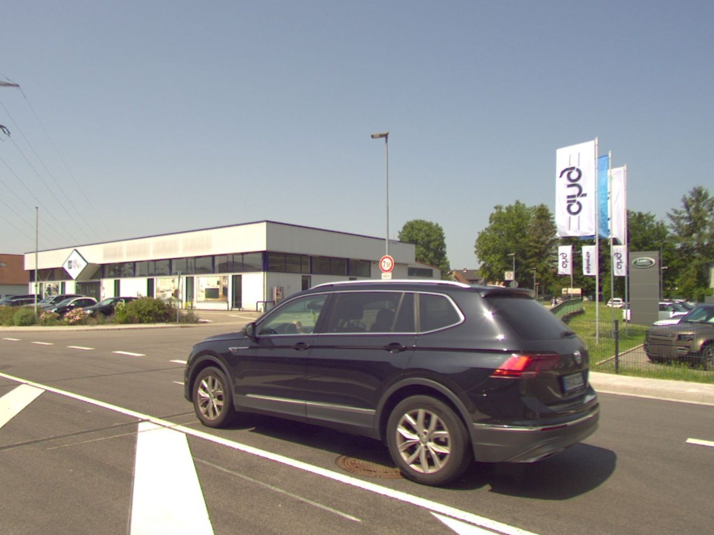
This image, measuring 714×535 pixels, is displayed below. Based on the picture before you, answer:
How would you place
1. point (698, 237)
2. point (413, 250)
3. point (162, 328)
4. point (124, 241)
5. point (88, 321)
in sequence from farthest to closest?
point (698, 237) → point (413, 250) → point (124, 241) → point (88, 321) → point (162, 328)

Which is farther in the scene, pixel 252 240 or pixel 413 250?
pixel 413 250

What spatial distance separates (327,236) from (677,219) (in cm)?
6245

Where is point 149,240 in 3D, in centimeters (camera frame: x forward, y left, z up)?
(4630, 1891, 236)

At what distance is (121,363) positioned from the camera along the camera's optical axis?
11198mm

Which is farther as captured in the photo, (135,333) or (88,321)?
(88,321)

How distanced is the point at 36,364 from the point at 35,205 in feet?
70.6

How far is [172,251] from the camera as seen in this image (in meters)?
44.2

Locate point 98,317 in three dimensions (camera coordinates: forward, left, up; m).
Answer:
(27.13, 14.02, -2.66)

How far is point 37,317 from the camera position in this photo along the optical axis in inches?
1073

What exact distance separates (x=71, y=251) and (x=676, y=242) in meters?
80.4

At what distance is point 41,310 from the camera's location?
27247 mm

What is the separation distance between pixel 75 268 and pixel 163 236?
48.5ft

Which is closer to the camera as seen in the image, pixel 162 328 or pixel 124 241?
pixel 162 328

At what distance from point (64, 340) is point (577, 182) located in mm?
20403

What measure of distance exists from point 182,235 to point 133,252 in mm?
7644

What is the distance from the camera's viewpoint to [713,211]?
81.1 metres

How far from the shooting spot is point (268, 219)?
37915mm

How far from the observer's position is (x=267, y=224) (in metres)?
37.9

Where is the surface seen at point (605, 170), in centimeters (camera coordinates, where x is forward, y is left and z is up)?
(2408, -1061, 407)

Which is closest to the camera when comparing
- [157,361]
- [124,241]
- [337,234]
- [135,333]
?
[157,361]

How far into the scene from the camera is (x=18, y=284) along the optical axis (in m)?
69.9

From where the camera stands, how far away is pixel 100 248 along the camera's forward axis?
2029 inches
